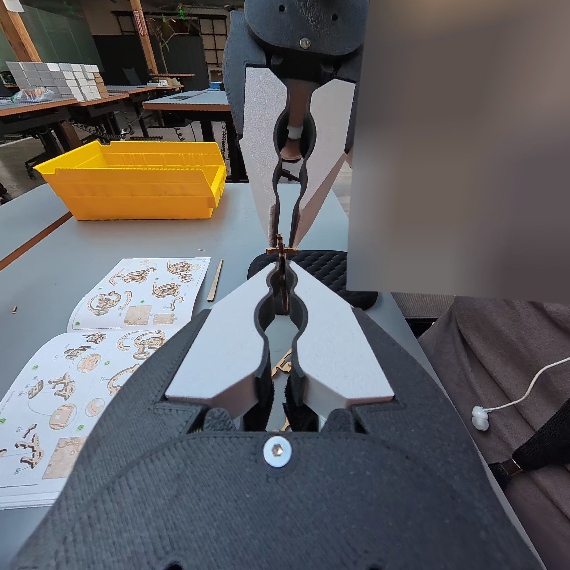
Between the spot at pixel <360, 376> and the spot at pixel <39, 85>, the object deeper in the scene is the spot at pixel <39, 85>.
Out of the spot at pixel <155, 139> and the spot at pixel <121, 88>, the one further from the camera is the spot at pixel <155, 139>.
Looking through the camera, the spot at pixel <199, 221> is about 0.5m away.
